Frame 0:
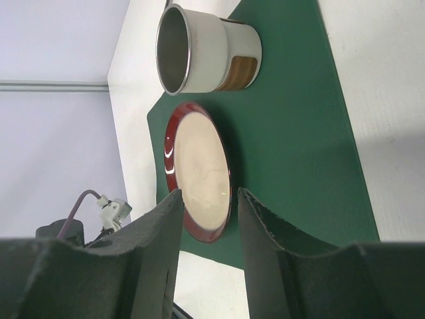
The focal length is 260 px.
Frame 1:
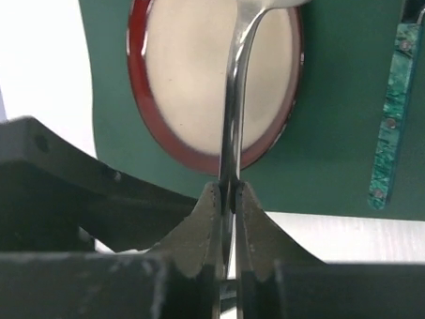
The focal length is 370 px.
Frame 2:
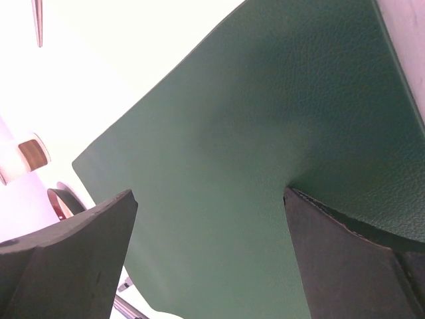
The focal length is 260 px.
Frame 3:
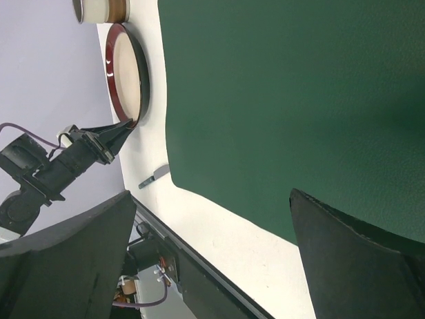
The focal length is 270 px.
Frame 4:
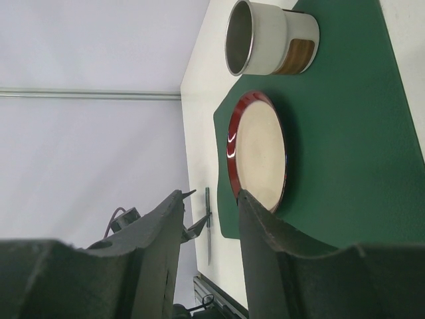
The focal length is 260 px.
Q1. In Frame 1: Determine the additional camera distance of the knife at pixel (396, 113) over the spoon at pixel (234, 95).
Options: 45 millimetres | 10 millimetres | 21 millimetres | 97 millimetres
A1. 97 millimetres

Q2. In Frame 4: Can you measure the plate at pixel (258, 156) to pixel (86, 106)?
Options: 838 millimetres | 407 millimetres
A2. 838 millimetres

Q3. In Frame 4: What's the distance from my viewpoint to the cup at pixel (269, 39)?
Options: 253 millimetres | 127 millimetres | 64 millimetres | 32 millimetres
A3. 253 millimetres

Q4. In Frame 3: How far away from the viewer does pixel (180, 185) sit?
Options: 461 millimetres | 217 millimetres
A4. 461 millimetres

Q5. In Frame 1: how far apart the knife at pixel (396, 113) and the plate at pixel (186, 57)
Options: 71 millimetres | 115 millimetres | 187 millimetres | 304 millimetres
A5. 187 millimetres

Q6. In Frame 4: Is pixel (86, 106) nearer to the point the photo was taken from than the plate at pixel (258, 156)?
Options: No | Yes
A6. No

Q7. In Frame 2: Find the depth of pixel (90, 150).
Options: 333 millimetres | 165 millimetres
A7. 333 millimetres

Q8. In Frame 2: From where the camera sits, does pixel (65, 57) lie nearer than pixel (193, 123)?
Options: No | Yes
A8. No

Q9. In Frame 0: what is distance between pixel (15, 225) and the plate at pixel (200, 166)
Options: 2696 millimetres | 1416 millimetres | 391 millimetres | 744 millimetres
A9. 744 millimetres

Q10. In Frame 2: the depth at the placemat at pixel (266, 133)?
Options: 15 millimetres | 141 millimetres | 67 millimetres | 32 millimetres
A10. 141 millimetres

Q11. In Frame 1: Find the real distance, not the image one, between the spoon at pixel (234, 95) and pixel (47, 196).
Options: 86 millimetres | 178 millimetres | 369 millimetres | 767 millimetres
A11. 86 millimetres

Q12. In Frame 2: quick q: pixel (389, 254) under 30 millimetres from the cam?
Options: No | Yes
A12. No

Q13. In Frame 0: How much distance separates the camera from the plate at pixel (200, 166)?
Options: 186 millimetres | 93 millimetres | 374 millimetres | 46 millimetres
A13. 374 millimetres

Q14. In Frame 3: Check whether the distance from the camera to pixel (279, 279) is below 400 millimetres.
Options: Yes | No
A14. Yes

